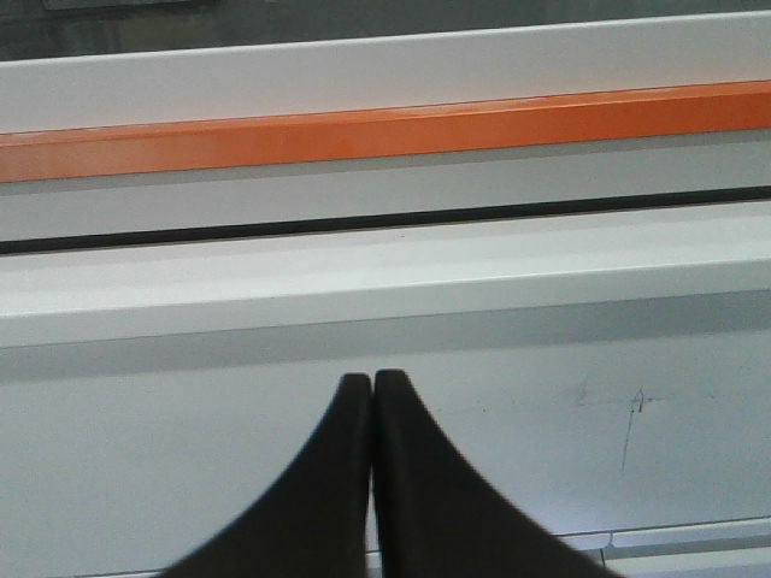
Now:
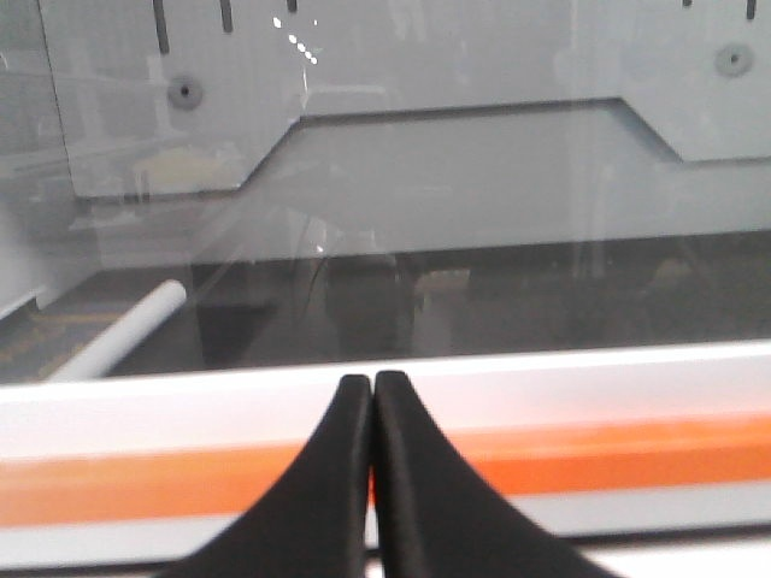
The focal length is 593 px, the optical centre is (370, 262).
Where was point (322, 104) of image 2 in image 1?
out of view
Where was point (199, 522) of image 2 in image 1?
[213, 186]
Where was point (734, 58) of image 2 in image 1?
out of view
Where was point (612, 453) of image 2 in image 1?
[562, 109]
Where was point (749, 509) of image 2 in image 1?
[679, 176]
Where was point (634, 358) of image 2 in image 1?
[587, 30]
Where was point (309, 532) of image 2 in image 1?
on the gripper
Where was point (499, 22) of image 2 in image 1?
out of view
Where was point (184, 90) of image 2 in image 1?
out of view
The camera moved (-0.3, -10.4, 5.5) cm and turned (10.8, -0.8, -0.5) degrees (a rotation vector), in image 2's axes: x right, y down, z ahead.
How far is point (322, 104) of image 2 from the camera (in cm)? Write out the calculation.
Same point in image 1: out of view, so can't triangulate
Depth by eye ≈ 94.8 cm
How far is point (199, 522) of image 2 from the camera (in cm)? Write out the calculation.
Same point in image 1: (213, 186)
Lens distortion: small
Without the rotation = (213, 186) rotated by (-10.8, 0.8, 0.5) degrees = (223, 297)
Disparity in y = 297 - 522 = -225 px
Pixels from centre = 297 - 262 = 35 px
Depth = (focal length · move down - pixels from centre · move ahead) / disparity = (593 · (-10.4) - 35 · 5.5) / (-225) = (-6167.2 - 192.5) / (-225) = -6359.7 / (-225) = 28.3 cm
